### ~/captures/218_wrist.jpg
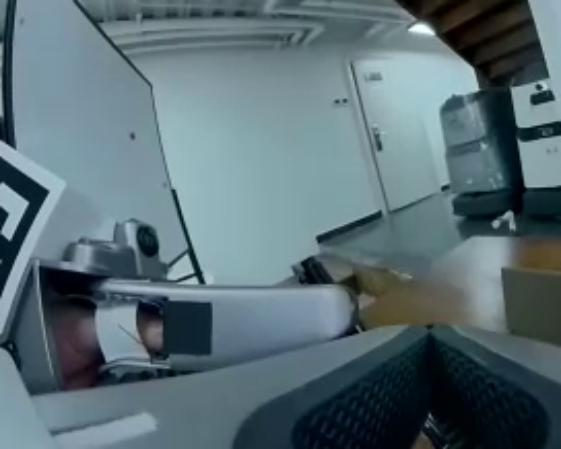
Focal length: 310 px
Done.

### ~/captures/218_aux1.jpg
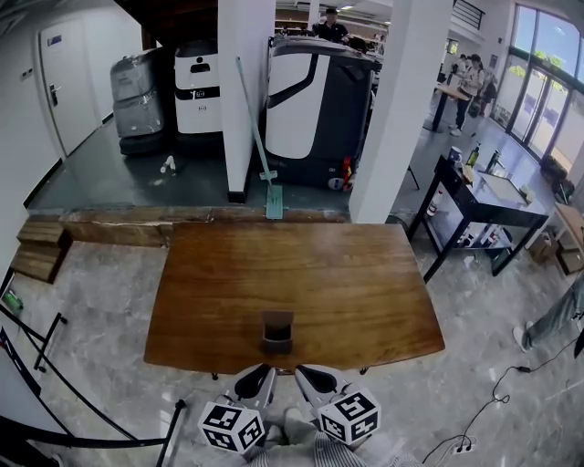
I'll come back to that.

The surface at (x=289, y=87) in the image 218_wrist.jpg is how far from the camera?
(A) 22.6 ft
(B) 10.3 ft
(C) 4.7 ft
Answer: (B)
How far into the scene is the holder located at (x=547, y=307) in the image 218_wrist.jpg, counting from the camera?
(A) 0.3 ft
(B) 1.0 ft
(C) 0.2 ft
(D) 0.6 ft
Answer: (D)
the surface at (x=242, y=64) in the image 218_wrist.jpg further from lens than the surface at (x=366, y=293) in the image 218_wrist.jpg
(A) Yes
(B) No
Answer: (A)
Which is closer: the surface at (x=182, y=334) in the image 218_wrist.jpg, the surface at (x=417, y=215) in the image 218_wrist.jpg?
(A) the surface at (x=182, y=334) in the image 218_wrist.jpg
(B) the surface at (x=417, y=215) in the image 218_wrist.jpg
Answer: (A)
